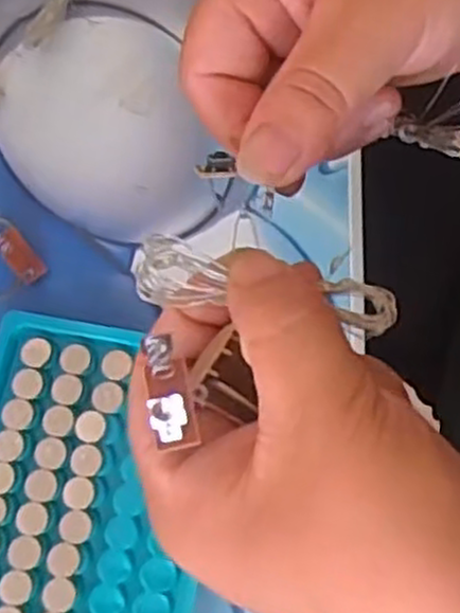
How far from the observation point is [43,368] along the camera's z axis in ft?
1.04

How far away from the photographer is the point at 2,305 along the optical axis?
327 millimetres

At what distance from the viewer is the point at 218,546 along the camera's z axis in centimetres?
18.5

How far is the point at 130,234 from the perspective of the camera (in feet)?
1.09

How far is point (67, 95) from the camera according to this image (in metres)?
0.35

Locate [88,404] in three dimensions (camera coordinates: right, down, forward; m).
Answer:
(-0.052, 0.036, 0.309)

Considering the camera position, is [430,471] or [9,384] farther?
[9,384]

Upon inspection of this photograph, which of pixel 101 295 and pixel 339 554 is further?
pixel 101 295

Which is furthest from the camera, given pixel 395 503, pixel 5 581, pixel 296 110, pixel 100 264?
pixel 100 264

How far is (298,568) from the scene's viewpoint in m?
0.18

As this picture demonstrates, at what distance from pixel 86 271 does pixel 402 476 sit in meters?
0.19

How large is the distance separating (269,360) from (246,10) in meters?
0.10

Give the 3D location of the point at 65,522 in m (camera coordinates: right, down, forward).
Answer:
(-0.058, 0.076, 0.299)

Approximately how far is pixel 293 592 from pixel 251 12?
0.15 meters

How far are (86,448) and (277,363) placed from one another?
0.14 m

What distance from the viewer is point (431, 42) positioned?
204 mm

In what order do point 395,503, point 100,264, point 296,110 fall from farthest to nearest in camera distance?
point 100,264 → point 296,110 → point 395,503

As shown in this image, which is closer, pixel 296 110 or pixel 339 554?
pixel 339 554

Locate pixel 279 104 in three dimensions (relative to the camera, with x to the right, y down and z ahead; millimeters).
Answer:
(12, -51, 197)

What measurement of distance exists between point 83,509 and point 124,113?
0.533 ft

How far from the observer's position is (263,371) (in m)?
0.18

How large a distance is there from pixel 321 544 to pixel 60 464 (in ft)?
0.51

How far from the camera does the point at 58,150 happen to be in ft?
1.13
